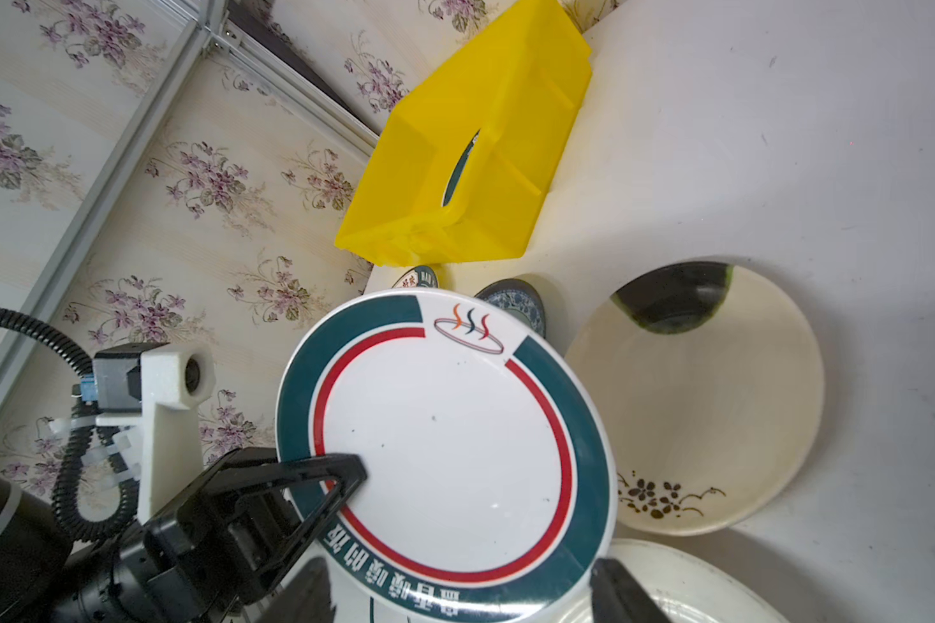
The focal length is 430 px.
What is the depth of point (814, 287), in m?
0.22
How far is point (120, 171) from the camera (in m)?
0.61
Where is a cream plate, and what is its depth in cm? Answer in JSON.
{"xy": [697, 361], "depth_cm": 25.4}
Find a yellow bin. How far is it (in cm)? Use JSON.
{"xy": [467, 222], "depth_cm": 39.0}
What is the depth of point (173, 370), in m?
0.22
